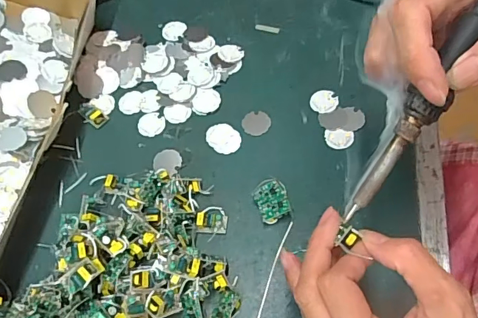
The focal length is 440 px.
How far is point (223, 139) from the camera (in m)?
0.38
